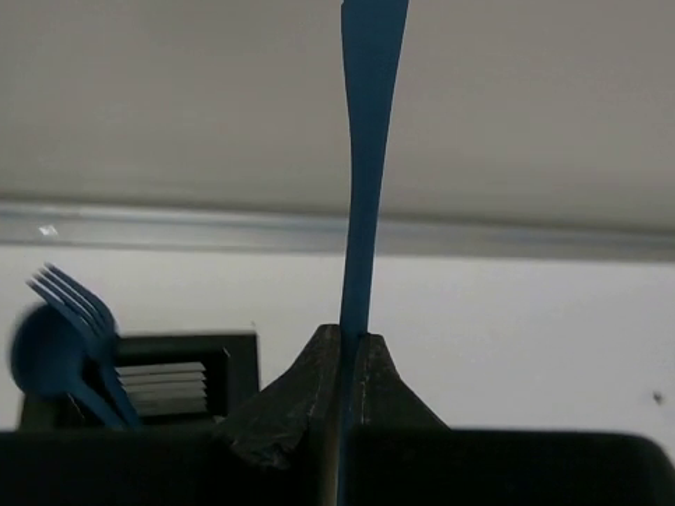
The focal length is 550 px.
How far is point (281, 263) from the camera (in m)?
0.468
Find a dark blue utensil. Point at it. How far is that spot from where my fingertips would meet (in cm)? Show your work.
Where the fingertips would meet: at (350, 346), depth: about 14.9 cm
Dark blue utensil: at (48, 355), depth: about 23.8 cm
Ahead = object depth - fingertip depth = 23.8 - 14.9 = 8.9 cm
Right of the fingertips: about -13.6 cm
Down from the fingertips: about 1.4 cm
Straight-line distance = sqrt(ahead^2 + right^2 + down^2) = sqrt(8.9^2 + (-13.6)^2 + 1.4^2) = 16.3 cm
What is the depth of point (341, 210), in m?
0.522
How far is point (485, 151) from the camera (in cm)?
47.2
